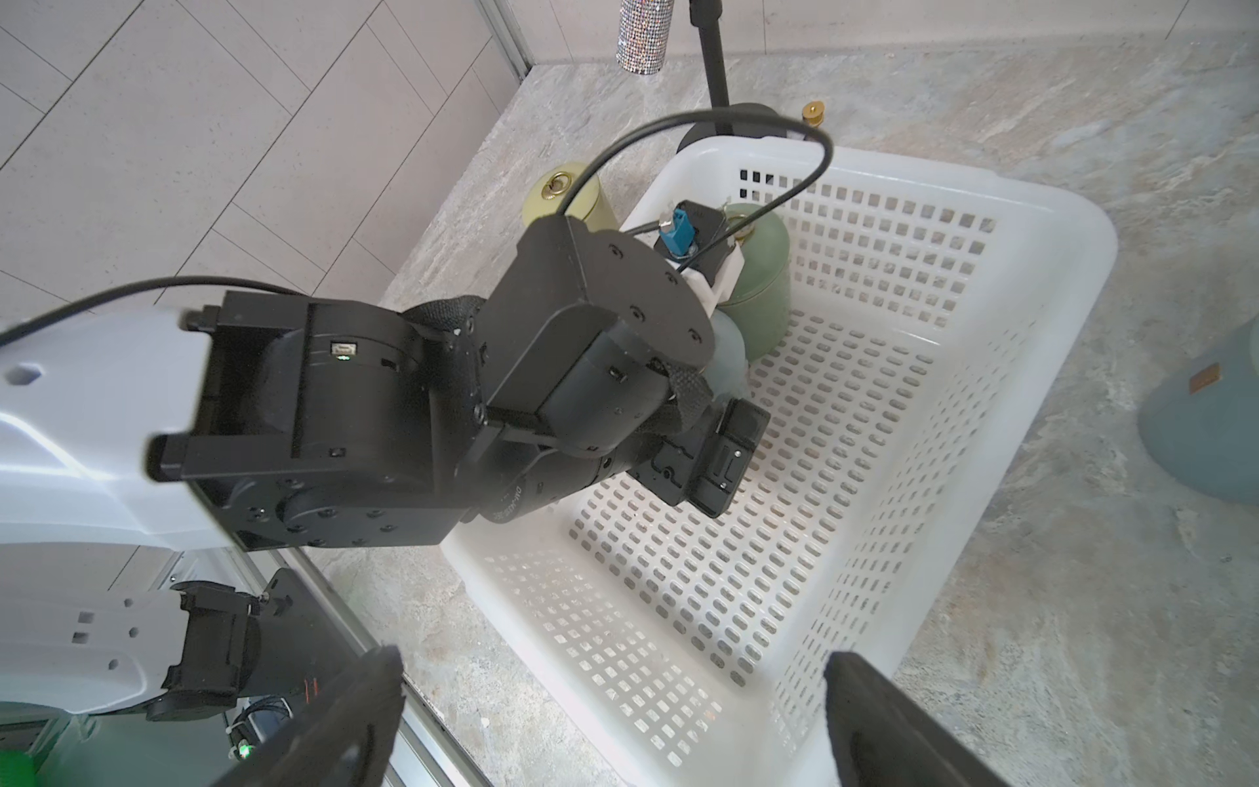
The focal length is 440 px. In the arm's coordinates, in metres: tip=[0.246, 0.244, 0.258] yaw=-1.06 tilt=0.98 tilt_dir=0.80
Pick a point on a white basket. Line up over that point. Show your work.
White basket: at (939, 422)
Going straight down, the gripper lands at: (756, 653)
Error right in the image ≈ 0.131 m
Error up in the image ≈ 0.121 m
Image right, in the arm's axes = (cos(yaw), sin(yaw)) = (cos(-1.06), sin(-1.06)) = (0.489, -0.872)
Image up, in the arm's axes = (-sin(yaw), cos(yaw)) = (0.872, 0.489)
Move = error right × image right + error up × image up = 0.131 × (0.489, -0.872) + 0.121 × (0.872, 0.489) = (0.170, -0.055) m
Goal = tip + move = (0.246, 0.244) + (0.170, -0.055) = (0.416, 0.189) m
Distance to move = √(0.170² + (-0.055)²) = 0.179 m
Lined up already (within 0.02 m)? 0.179 ≥ 0.02, so no
